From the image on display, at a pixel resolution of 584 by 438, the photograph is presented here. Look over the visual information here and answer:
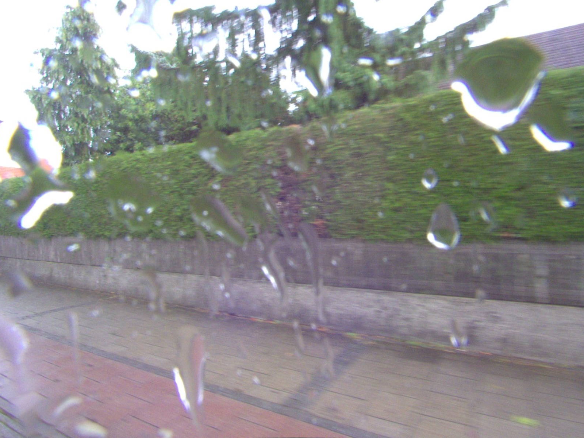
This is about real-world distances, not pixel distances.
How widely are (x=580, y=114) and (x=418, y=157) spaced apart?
139 cm

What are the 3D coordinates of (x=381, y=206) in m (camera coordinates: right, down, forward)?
(1.02, -0.14, 4.05)

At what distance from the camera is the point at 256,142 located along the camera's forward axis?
5.02 m

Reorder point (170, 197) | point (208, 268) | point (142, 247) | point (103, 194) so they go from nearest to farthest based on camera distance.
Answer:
1. point (208, 268)
2. point (170, 197)
3. point (142, 247)
4. point (103, 194)

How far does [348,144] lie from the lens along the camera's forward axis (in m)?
4.27

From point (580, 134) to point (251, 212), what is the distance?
3625 millimetres

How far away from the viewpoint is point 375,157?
408 cm

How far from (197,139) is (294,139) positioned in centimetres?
173

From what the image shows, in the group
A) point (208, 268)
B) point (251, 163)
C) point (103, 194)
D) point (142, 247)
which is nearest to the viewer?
point (251, 163)

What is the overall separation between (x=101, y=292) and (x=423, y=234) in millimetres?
6002

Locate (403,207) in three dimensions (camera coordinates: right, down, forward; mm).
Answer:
(1214, -118, 3894)

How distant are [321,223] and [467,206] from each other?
1633mm

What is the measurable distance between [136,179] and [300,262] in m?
3.54

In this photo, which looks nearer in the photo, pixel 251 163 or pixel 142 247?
pixel 251 163

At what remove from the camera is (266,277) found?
491cm

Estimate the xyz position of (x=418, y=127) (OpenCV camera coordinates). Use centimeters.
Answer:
(137, -95, 389)

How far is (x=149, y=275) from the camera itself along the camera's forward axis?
624 centimetres

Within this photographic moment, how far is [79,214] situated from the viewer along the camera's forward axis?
7.40 meters

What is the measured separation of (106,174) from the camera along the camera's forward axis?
271 inches

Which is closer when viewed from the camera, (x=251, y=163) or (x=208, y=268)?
(x=251, y=163)

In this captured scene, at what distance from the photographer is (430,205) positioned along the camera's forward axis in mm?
3763

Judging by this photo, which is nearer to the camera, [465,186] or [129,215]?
[465,186]

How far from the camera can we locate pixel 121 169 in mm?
6575
